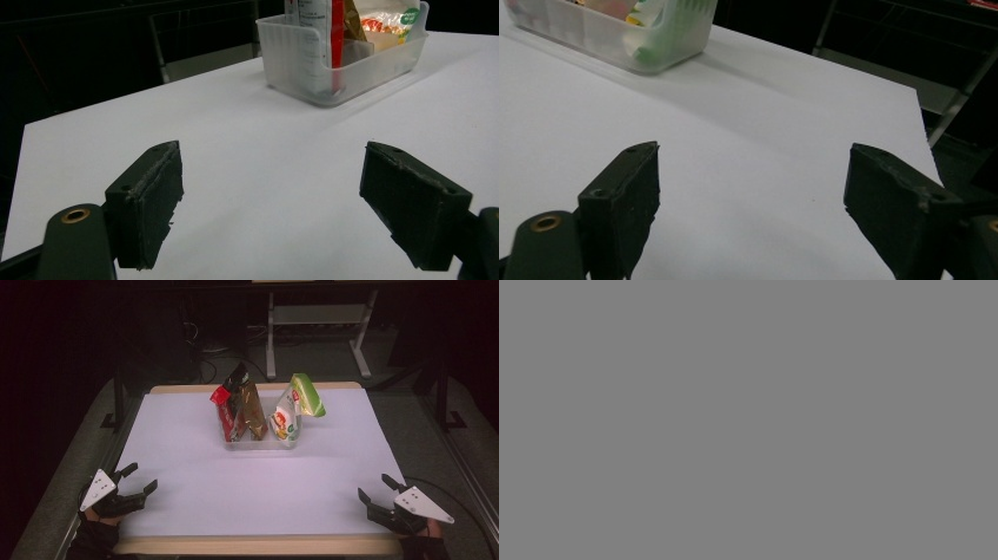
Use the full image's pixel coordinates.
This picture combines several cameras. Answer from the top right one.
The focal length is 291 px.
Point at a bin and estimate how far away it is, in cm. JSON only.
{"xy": [608, 24], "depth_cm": 27.9}
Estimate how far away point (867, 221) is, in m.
0.09
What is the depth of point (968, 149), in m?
1.75
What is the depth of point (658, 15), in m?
0.28
